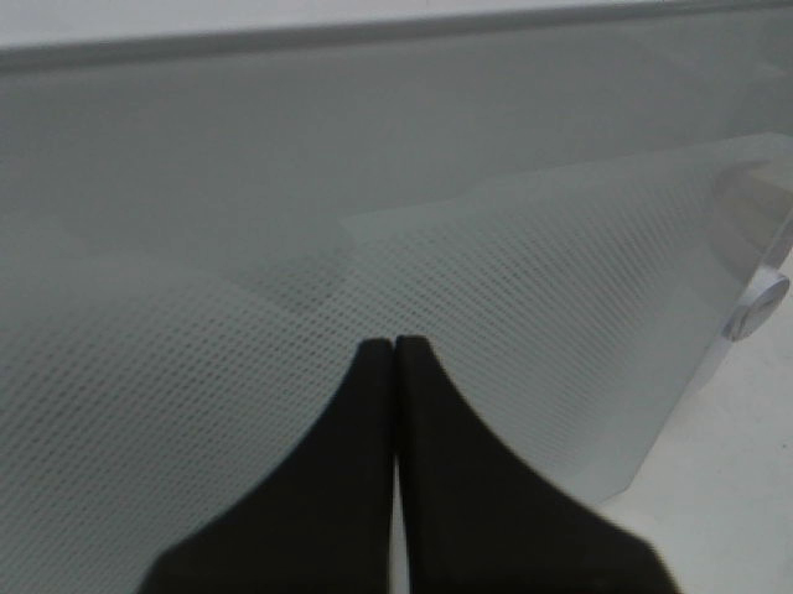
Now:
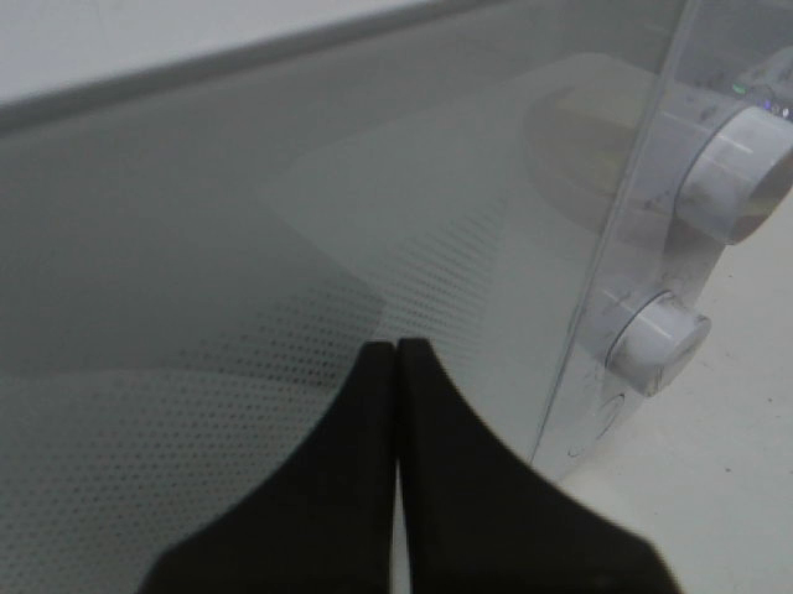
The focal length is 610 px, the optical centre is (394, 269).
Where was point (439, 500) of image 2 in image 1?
on the gripper
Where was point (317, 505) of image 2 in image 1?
on the gripper
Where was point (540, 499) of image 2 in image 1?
on the gripper
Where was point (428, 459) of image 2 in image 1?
on the gripper
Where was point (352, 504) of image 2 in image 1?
on the gripper
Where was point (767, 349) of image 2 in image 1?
out of view
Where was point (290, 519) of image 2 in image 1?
on the gripper
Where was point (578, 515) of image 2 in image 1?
on the gripper
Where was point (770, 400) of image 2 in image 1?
out of view
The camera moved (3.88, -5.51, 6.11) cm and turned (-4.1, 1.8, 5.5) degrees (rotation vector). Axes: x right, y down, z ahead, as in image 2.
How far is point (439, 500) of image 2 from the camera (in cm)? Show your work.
Match in image 1: it moves with the camera, so can't triangulate
Estimated depth: about 6.8 cm
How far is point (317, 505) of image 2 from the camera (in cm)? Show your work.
Match in image 1: it moves with the camera, so can't triangulate
Estimated depth: about 6.8 cm
